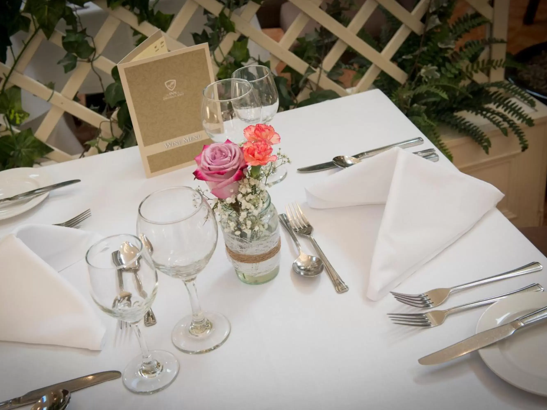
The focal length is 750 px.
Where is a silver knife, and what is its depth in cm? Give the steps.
Position in the image: (364, 154)
Edge pixels: (298, 171), (423, 139)
Apparent size = √((423 − 298)² + (171 − 139)²) = 129 px
True size ≈ 19.4 cm
Depth = focal length × true size / apparent size = 750 × 19.4 / 129 = 112.8 cm
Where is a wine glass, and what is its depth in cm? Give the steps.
Position in the image: (183, 257)
Edge pixels: (167, 188), (206, 351)
Apparent size = √((206 − 167)² + (351 − 188)²) = 168 px
True size ≈ 18.8 cm
Depth = focal length × true size / apparent size = 750 × 18.8 / 168 = 83.9 cm
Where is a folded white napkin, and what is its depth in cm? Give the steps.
Position in the image: (407, 209)
Edge pixels: (309, 205), (490, 209)
Apparent size = √((490 − 309)² + (209 − 205)²) = 181 px
True size ≈ 23.3 cm
Depth = focal length × true size / apparent size = 750 × 23.3 / 181 = 96.5 cm
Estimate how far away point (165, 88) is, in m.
1.106
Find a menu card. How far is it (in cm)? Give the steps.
Position in the image: (166, 101)
Edge pixels: (160, 31), (169, 171)
Apparent size = √((169 − 160)² + (171 − 31)²) = 140 px
True size ≈ 20.8 cm
Depth = focal length × true size / apparent size = 750 × 20.8 / 140 = 111.4 cm
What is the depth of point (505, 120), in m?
1.540
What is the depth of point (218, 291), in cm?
93.3
